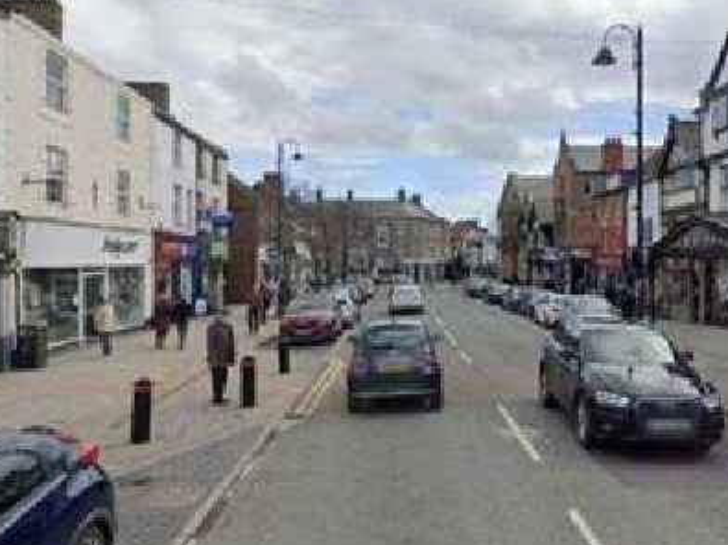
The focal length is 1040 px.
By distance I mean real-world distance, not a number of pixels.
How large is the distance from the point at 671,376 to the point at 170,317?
76.5 feet

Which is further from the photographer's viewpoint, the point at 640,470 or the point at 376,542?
the point at 640,470

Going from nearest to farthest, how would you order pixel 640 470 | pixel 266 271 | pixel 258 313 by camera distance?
pixel 640 470
pixel 258 313
pixel 266 271

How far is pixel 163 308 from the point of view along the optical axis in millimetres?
30127

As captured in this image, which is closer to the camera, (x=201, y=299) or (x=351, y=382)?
(x=351, y=382)

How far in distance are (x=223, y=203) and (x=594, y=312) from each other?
85.9ft

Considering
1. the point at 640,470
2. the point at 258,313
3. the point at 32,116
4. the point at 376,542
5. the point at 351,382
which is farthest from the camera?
the point at 258,313

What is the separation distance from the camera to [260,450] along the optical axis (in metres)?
13.8

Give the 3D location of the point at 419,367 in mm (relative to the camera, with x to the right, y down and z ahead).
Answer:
(905, 1551, 16938)

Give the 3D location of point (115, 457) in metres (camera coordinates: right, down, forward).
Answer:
(-3.17, 2.37, 13.41)

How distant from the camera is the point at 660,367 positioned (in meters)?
13.6

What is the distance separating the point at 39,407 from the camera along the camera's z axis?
17.6 meters

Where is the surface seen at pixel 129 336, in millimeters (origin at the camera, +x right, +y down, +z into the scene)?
(-7802, 2144, 35308)

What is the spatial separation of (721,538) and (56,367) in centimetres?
1905

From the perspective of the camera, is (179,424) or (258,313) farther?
(258,313)

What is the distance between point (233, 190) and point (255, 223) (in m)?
2.19

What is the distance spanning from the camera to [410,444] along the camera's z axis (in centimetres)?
1385

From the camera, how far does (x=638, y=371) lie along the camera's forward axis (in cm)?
1333

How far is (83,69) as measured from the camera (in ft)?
98.6

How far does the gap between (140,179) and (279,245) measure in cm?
1772

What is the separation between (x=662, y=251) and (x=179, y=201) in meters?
26.0

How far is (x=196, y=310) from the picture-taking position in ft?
155

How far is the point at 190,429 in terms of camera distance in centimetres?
1559
